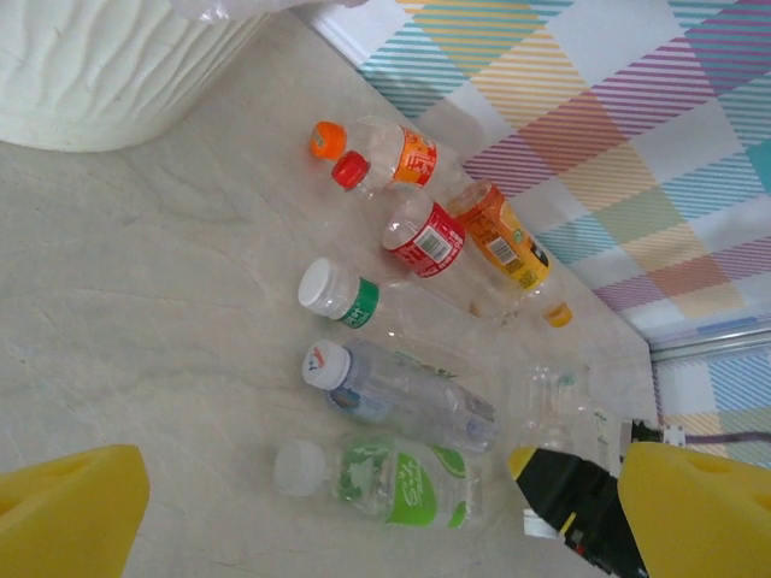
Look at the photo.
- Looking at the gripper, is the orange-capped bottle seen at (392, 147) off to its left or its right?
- Right.
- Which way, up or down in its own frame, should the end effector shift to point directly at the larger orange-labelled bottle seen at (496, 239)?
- Down.
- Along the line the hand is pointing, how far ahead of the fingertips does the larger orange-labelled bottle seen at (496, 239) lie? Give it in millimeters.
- 410 mm.
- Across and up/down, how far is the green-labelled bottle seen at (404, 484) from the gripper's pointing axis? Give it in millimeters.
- Right by 16 mm, down by 175 mm.
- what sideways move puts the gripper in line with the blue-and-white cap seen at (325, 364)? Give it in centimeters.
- Left by 3.5 cm.
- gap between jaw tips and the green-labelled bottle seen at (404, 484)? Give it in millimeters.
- 232 mm.
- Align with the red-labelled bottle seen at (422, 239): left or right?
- Right.
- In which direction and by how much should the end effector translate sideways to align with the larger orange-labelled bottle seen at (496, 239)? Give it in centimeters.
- Right by 12.6 cm.
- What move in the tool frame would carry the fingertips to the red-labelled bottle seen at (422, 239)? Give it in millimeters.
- Right by 37 mm, down by 66 mm, forward by 315 mm.
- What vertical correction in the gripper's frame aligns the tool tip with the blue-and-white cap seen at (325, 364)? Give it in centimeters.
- Down by 10.8 cm.
